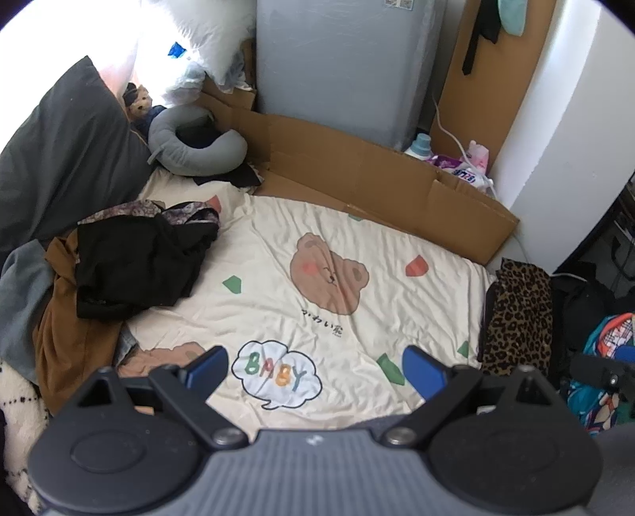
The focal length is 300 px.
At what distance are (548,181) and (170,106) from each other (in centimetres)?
106.7

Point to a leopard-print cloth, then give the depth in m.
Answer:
[520,318], 0.563 m

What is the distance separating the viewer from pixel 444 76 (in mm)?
708

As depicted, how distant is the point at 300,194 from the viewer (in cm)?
87.9

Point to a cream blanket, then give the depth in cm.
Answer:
(357, 246), 74.9 cm

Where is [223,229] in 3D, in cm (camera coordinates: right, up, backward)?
(-24.7, 13.1, -74.5)

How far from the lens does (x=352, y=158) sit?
2.432 feet

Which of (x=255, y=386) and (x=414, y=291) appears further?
(x=414, y=291)

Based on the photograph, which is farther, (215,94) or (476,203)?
(215,94)

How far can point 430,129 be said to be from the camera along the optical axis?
2.717ft

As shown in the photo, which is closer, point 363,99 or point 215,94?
point 363,99

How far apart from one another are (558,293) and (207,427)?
91.2cm

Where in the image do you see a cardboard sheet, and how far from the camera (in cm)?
(377, 179), 74.7 cm

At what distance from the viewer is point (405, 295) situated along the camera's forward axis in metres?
0.679

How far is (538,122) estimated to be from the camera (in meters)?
0.483

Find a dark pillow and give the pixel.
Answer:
[60,151]

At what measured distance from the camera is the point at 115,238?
584 mm

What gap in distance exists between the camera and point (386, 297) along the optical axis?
2.208 ft

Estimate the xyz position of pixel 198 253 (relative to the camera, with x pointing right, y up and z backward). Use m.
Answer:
(-0.277, 0.060, -0.646)

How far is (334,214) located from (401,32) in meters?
0.523

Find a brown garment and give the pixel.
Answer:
(60, 326)

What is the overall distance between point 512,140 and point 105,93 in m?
1.155

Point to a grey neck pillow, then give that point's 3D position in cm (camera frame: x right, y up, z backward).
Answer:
[199,147], at (-34.1, 37.9, -74.2)
